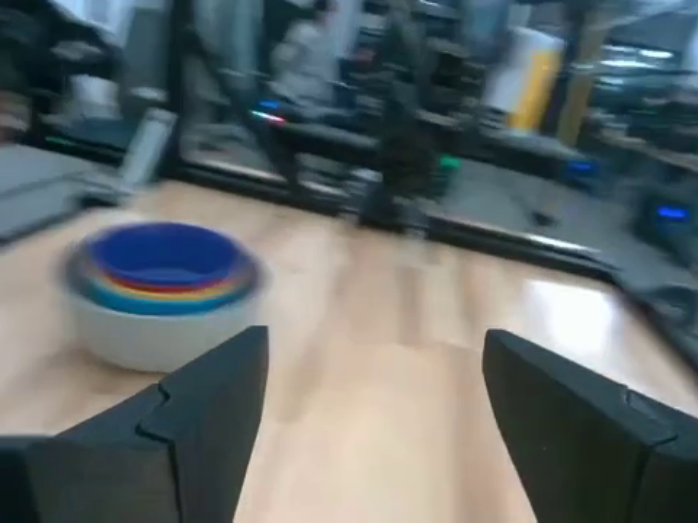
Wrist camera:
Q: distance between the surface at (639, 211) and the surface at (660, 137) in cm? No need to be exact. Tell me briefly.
approx 63 cm
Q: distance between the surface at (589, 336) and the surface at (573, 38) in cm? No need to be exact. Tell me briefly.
approx 91 cm
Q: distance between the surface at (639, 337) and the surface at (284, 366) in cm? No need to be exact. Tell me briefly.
approx 44 cm
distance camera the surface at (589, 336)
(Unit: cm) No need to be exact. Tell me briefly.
Close to 55 cm.
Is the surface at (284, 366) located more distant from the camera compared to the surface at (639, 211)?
No
